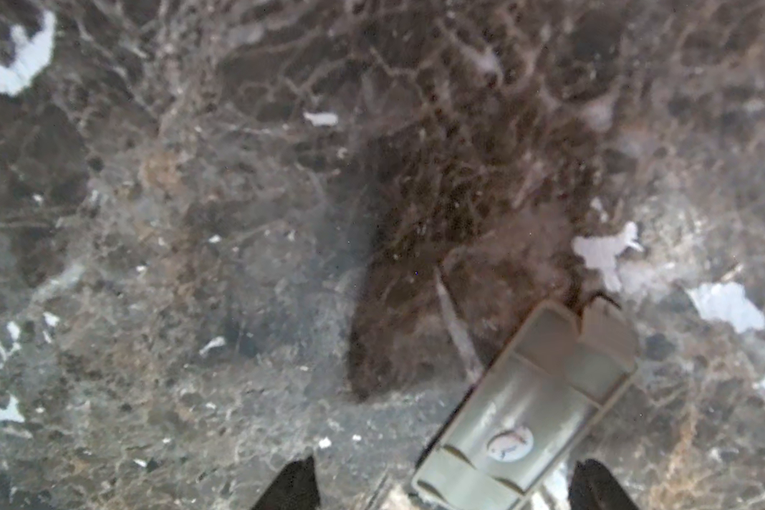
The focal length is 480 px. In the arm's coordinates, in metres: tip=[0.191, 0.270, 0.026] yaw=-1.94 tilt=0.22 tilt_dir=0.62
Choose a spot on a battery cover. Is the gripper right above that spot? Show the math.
Battery cover: at (526, 415)
Spot straight below the gripper: (448, 424)
Gap right in the picture ≈ 0.017 m
Gap up in the picture ≈ 0.006 m
Picture right, in the arm's axes = (cos(yaw), sin(yaw)) = (cos(-1.94), sin(-1.94)) = (-0.361, -0.933)
Picture up, in the arm's axes = (-sin(yaw), cos(yaw)) = (0.933, -0.361)
Move = gap right * picture right + gap up * picture up = 0.017 * (-0.361, -0.933) + 0.006 * (0.933, -0.361) = (-0.001, -0.018) m
New position = tip + move = (0.191, 0.270) + (-0.001, -0.018) = (0.190, 0.252) m
Length of the move = sqrt((-0.001)^2 + (-0.018)^2) = 0.018 m
Lined up (within 0.02 m)? 0.018 < 0.02, so yes
